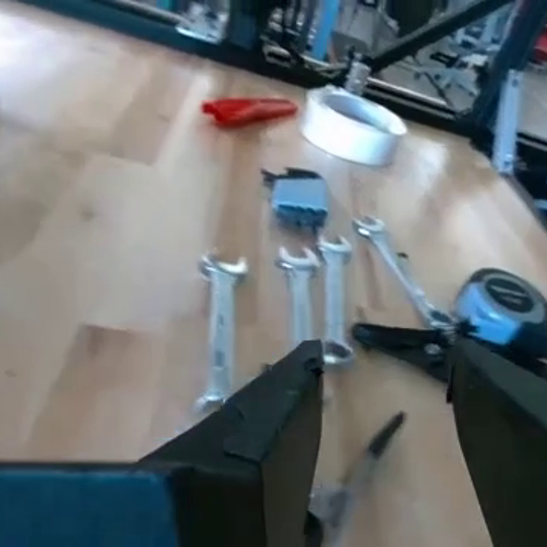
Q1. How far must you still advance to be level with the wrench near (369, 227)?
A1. 30.7 centimeters

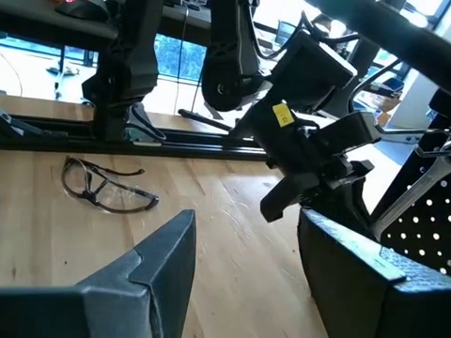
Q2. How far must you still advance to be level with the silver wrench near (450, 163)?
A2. 18.6 centimeters

